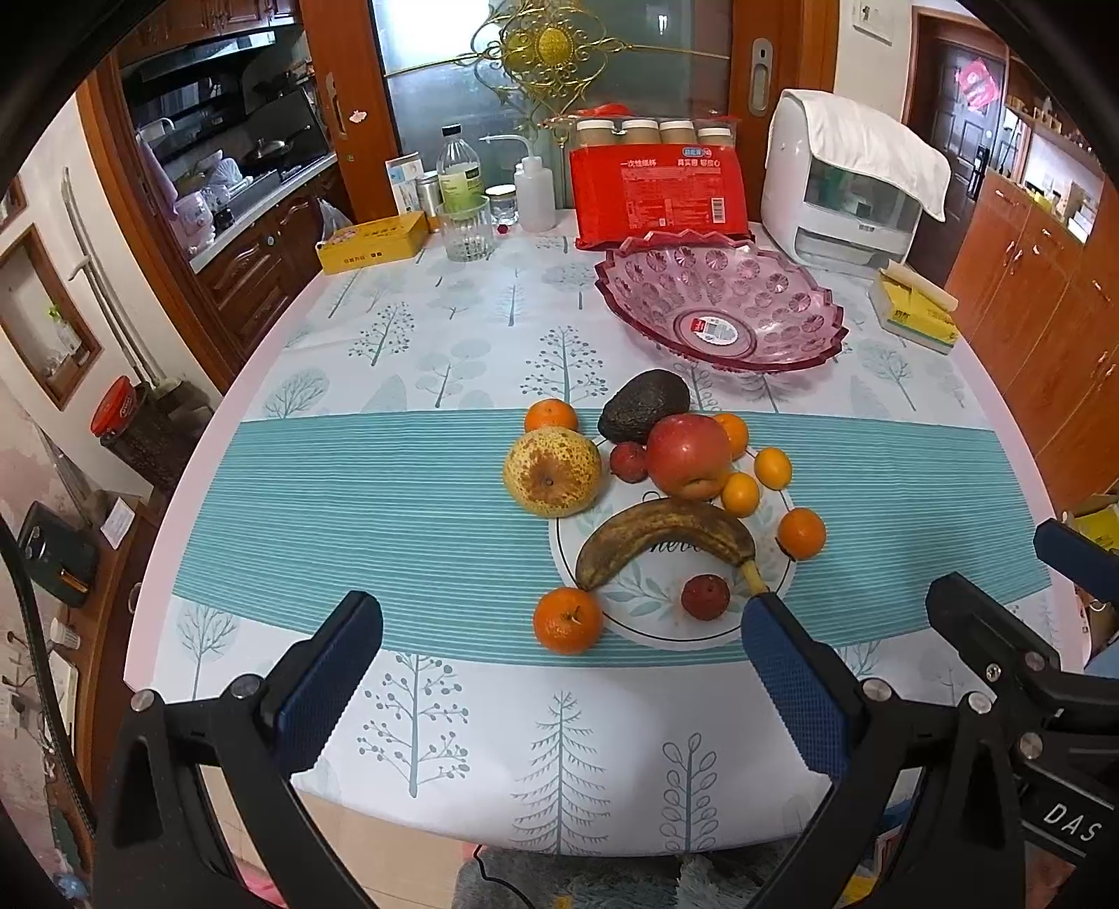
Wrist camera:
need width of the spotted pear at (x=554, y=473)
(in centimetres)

Around 7.0 centimetres

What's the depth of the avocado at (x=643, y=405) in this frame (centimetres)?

Around 33.2 centimetres

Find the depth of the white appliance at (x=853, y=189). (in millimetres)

Around 419 millimetres

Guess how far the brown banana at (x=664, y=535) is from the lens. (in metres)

Around 0.295 metres

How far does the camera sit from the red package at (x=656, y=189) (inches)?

Around 19.9 inches

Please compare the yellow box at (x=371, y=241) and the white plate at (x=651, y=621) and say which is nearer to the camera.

The white plate

